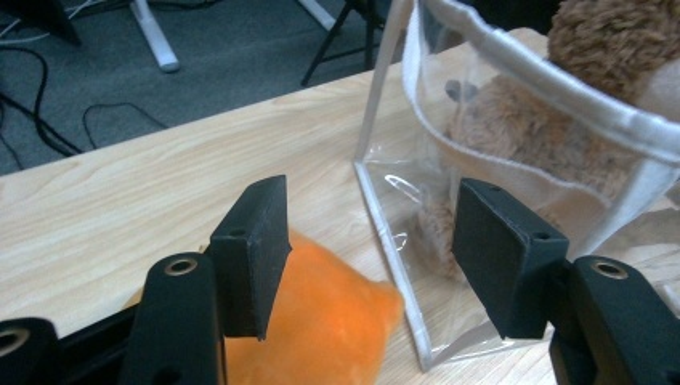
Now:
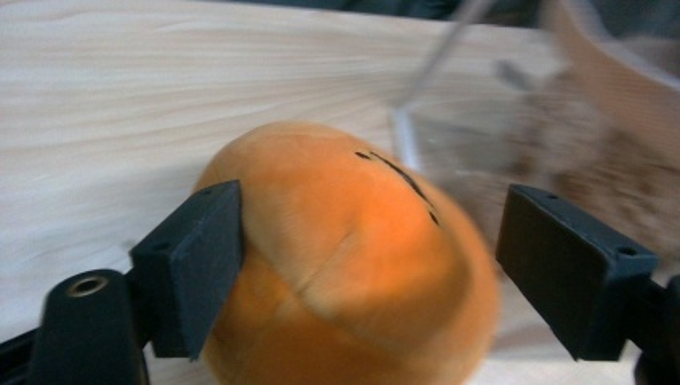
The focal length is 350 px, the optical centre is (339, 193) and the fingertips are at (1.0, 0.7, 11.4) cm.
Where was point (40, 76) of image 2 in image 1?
[83, 227]
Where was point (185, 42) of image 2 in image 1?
[177, 164]
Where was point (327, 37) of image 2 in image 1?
[288, 118]
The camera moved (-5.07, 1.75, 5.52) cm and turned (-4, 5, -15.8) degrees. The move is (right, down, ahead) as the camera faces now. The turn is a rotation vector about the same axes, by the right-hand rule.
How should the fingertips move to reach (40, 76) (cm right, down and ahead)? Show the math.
Same point in image 1: (83, 227)
Lens distortion: small
Without the rotation = (83, 227) rotated by (4, -5, 15.8) degrees = (36, 124)
Shift in y = 124 - 76 = 48 px
Pixels from centre = 124 - 193 = -69 px
Depth = (focal length * move down - pixels from centre * move ahead) / shift = (350 * 1.75 - (-69) * 5.52) / 48 = (612.5 - (-380.88)) / 48 = 993.38 / 48 = 20.7 cm
Right of the camera ~ -17.9 cm
Down from the camera ~ -7.0 cm
From the fingertips = (right, down, depth) - fingertips = (-17.9, -7.0, 20.7) - (1.0, 0.7, 11.4) = (-18.9, -7.7, 9.3) cm
Is that point where the fingertips would close? no
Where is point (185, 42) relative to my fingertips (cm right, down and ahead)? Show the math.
Same point in image 1: (177, 164)
Lens distortion: small
Without the rotation = (177, 164) rotated by (4, -5, 15.8) degrees = (155, 88)
Shift in y = 88 - 42 = 46 px
Pixels from centre = 88 - 193 = -105 px
Depth = (focal length * move down - pixels from centre * move ahead) / shift = (350 * 1.75 - (-105) * 5.52) / 46 = (612.5 - (-579.6)) / 46 = 1192.1 / 46 = 25.9 cm
Right of the camera ~ -11.6 cm
Down from the camera ~ -11.3 cm
From the fingertips = (right, down, depth) - fingertips = (-11.6, -11.3, 25.9) - (1.0, 0.7, 11.4) = (-12.6, -12.0, 14.5) cm
Is that point where the fingertips would close? no
